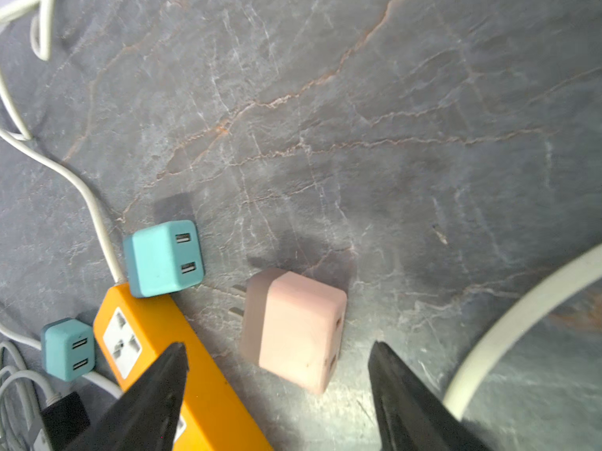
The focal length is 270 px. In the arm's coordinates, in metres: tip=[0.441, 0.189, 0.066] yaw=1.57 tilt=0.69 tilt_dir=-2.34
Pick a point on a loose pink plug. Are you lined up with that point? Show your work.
Loose pink plug: pixel (295, 330)
Where the gripper would land, going straight down: (302, 329)
Gap right in the picture: about -0.003 m
Gap up in the picture: about -0.001 m
Picture right, in the arm's axes = (cos(yaw), sin(yaw)) = (cos(1.57), sin(1.57)) = (0.001, 1.000)
Picture up, in the arm's axes = (-sin(yaw), cos(yaw)) = (-1.000, 0.001)
Move = gap right * picture right + gap up * picture up = -0.003 * (0.001, 1.000) + (-0.001) * (-1.000, 0.001) = (0.001, -0.003) m
Goal = tip + move = (0.441, 0.189) + (0.001, -0.003) = (0.442, 0.186) m
Distance to move = sqrt(0.001^2 + (-0.003)^2) = 0.003 m
Lined up (within 0.02 m)? 0.003 < 0.02, so yes
